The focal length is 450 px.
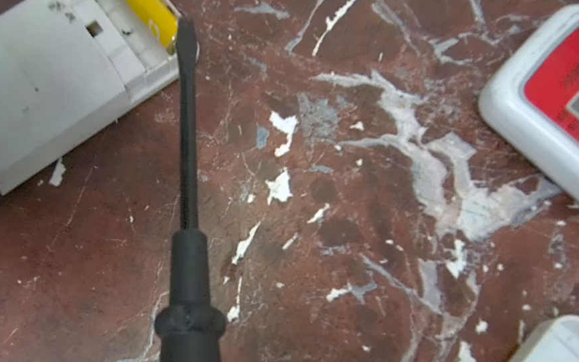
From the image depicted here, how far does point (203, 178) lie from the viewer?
0.169m

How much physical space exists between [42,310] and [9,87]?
0.075 metres

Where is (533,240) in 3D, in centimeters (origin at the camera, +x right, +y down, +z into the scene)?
(8.3, 2.2, 18.4)

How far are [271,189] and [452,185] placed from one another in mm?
66

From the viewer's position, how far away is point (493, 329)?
0.554 ft

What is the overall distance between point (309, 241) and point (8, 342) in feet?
0.365

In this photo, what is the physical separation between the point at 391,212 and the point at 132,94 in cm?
10.4

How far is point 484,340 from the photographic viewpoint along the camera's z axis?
6.56 inches

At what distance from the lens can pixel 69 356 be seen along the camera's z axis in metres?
0.136

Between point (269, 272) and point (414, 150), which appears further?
point (414, 150)

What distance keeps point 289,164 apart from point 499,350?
93 mm

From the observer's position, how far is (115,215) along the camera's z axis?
15.7 centimetres

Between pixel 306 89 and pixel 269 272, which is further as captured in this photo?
pixel 306 89

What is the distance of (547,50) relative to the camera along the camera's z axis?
0.634ft

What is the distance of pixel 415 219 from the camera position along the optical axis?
178 mm

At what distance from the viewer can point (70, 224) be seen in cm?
15.3

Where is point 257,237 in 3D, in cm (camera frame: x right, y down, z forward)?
(-1.2, 1.9, 16.4)

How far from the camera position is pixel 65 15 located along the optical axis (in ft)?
0.534

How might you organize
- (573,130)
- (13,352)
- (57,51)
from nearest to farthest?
(13,352) < (57,51) < (573,130)

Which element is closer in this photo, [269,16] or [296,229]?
[296,229]

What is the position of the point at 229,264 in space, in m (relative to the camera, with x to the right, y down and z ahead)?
(-0.022, 0.028, 0.159)

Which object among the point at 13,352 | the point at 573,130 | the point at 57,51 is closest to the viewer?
the point at 13,352

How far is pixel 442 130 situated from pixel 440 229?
37mm
